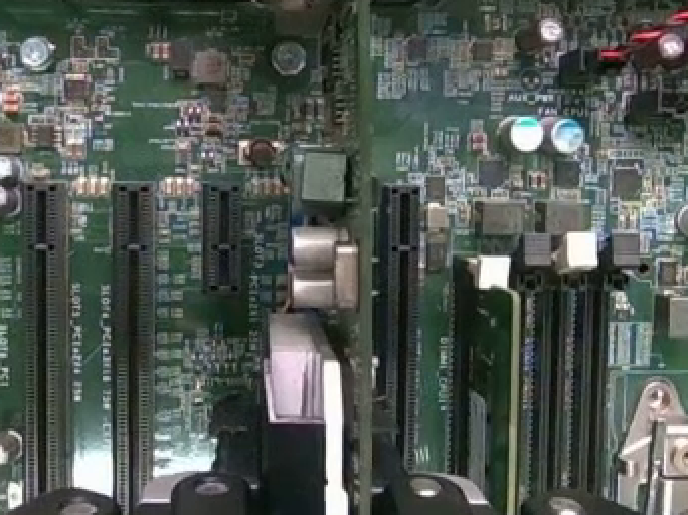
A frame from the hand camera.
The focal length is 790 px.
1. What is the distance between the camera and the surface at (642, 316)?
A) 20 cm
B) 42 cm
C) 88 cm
A
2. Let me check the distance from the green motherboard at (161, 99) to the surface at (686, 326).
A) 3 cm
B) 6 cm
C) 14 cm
C
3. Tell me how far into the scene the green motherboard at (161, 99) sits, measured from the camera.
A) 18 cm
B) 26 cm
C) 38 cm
A
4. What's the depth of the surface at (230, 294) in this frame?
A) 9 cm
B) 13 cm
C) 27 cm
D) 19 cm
D
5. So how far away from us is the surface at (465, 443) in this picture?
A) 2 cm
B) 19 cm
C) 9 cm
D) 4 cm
B
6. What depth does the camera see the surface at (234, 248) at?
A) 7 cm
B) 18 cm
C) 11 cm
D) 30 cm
B
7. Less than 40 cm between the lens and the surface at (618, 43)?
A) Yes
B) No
A
